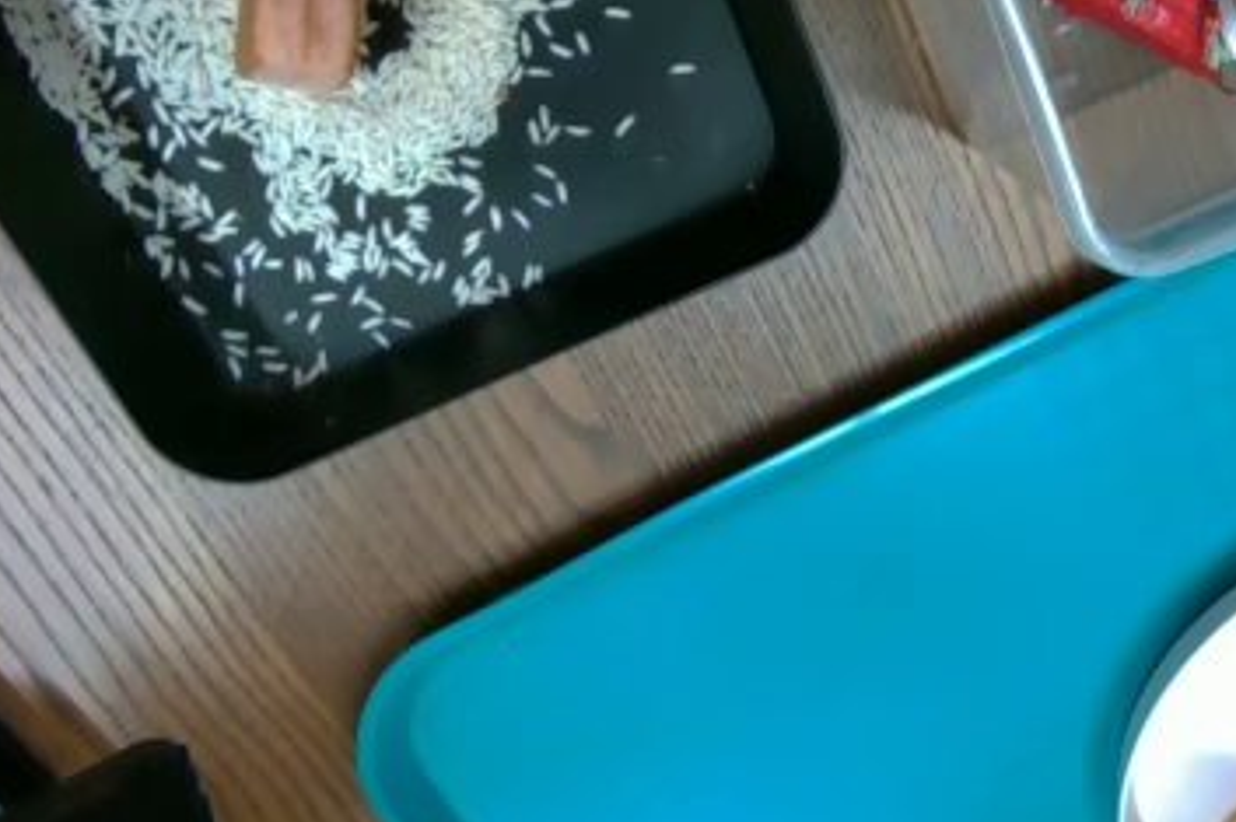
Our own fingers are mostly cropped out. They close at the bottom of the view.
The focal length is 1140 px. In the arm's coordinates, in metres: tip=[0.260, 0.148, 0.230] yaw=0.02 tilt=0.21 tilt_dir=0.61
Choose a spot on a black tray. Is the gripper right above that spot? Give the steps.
Black tray: at (656, 236)
Spot straight below the gripper: (602, 241)
Gap right in the image ≈ 0.015 m
Gap up in the image ≈ 0.002 m
Image right, in the arm's axes = (cos(yaw), sin(yaw)) = (cos(0.02), sin(0.02)) = (1.000, 0.020)
Image up, in the arm's axes = (-sin(yaw), cos(yaw)) = (-0.020, 1.000)
Move = gap right × image right + gap up × image up = 0.015 × (1.000, 0.020) + 0.002 × (-0.020, 1.000) = (0.015, 0.002) m
Goal = tip + move = (0.260, 0.148) + (0.015, 0.002) = (0.275, 0.150) m
Length of the move = √(0.015² + 0.002²) = 0.015 m
Lined up (within 0.02 m)? 0.015 < 0.02, so yes
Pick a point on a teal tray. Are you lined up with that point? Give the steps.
Teal tray: at (740, 764)
Spot straight below the gripper: (602, 241)
Gap right in the image ≈ 0.040 m
Gap up in the image ≈ -0.180 m
Image right, in the arm's axes = (cos(yaw), sin(yaw)) = (cos(0.02), sin(0.02)) = (1.000, 0.020)
Image up, in the arm's axes = (-sin(yaw), cos(yaw)) = (-0.020, 1.000)
Move = gap right × image right + gap up × image up = 0.040 × (1.000, 0.020) + (-0.180) × (-0.020, 1.000) = (0.044, -0.179) m
Goal = tip + move = (0.260, 0.148) + (0.044, -0.179) = (0.304, -0.031) m
Length of the move = √(0.044² + (-0.179)²) = 0.184 m
Lined up (within 0.02 m)? 0.184 ≥ 0.02, so no
